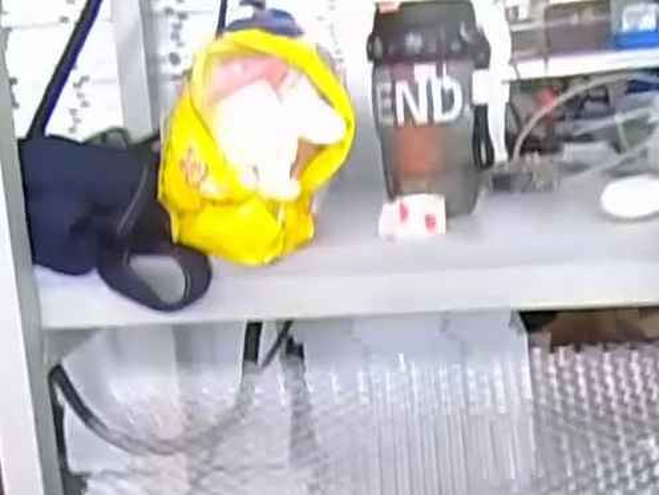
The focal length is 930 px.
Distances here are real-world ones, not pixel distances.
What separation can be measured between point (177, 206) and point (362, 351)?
19.13 inches

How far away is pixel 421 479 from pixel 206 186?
566 millimetres

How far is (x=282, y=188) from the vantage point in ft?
1.928

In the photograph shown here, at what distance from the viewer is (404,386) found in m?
1.057

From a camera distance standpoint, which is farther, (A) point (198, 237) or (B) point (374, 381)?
(B) point (374, 381)

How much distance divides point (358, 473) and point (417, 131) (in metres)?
0.483

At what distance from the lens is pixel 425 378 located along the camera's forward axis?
1055mm

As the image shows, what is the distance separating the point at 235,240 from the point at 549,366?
1.756 feet

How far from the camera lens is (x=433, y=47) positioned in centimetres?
65.5

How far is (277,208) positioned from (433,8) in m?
0.199

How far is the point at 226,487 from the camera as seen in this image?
101.1cm

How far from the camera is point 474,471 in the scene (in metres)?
1.022

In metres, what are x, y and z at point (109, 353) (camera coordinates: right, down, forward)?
(-0.234, 0.112, 0.981)

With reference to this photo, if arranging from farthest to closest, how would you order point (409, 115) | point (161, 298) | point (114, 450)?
1. point (114, 450)
2. point (409, 115)
3. point (161, 298)

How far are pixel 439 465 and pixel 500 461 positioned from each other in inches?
2.64

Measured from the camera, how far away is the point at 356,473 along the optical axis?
103.9 centimetres

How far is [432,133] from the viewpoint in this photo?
27.40 inches

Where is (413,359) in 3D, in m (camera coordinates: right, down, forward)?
(0.095, 0.127, 1.058)

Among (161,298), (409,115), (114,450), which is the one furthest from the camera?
(114,450)

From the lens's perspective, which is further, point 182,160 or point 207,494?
point 207,494

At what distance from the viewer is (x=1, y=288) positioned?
611 millimetres

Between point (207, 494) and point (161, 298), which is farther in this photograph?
point (207, 494)

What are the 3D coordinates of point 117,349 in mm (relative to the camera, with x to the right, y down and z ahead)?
(-226, 108, 985)
